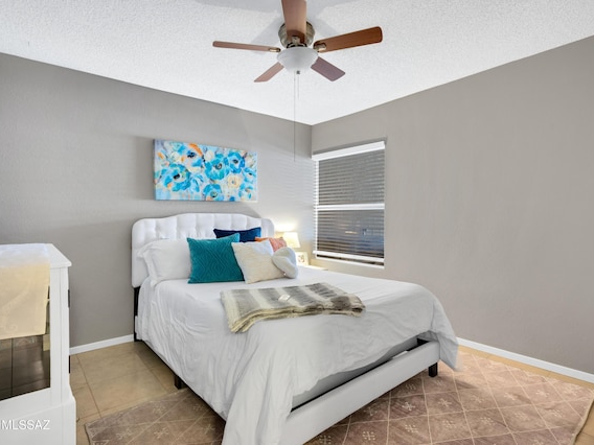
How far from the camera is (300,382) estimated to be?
1.56m

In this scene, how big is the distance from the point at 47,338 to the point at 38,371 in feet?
0.52

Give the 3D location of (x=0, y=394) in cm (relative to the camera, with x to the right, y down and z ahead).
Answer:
(-121, 70, 135)

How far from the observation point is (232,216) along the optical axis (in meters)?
3.77

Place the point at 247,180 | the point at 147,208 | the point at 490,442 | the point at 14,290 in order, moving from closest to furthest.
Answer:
the point at 14,290 → the point at 490,442 → the point at 147,208 → the point at 247,180

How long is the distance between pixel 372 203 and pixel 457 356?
6.67ft

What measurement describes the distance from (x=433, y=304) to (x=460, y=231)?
1.08 meters

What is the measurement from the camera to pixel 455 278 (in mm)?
3260

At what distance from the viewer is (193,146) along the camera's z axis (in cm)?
353

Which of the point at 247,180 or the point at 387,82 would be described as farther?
the point at 247,180

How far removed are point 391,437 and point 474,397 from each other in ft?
2.56

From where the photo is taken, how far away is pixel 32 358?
1.39 m

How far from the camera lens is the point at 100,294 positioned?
3.06 m

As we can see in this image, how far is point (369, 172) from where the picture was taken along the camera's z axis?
410cm

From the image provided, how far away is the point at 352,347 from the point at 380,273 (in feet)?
7.23

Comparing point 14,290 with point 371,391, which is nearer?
point 14,290

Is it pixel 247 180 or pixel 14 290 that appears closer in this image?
pixel 14 290

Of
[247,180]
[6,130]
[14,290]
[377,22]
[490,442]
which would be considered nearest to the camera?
[14,290]

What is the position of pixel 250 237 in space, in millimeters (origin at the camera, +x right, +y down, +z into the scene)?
(-481, 156, 3446)

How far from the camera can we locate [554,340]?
8.73ft

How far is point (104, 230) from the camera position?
3.07 meters

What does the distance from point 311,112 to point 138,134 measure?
199 centimetres

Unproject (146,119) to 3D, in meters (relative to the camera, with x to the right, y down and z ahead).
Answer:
(-1.48, -1.02, 3.29)
